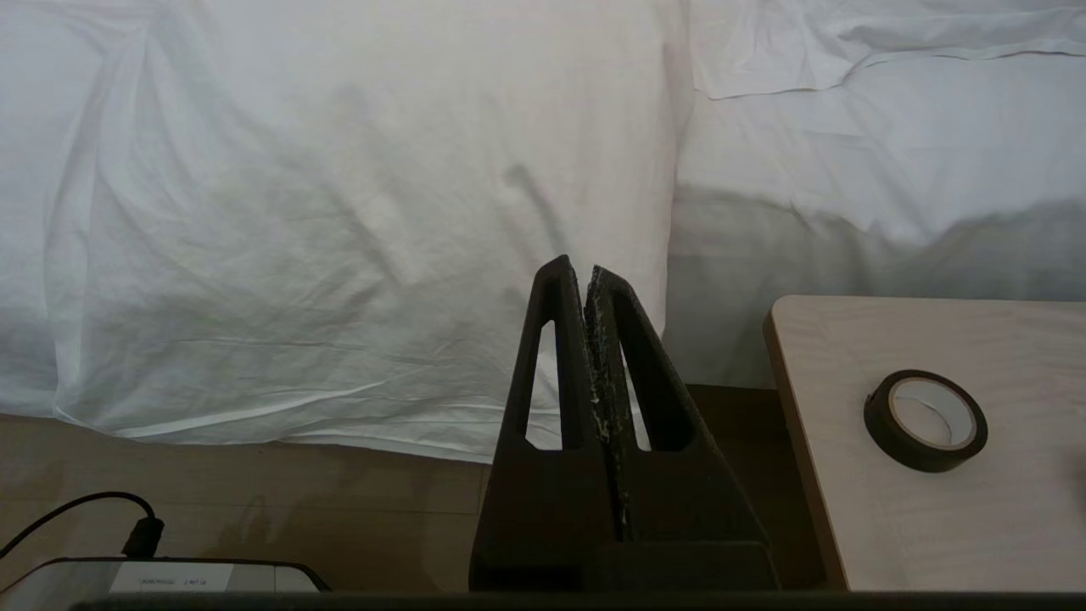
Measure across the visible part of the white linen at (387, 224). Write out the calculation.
Real size ≈ 38.8 cm
Edges: (53, 212), (667, 235)
Apparent size = √((667 − 53)² + (235 − 212)²) = 614 px
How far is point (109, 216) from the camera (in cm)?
32.5
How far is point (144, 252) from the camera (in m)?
0.321
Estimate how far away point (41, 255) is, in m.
0.355
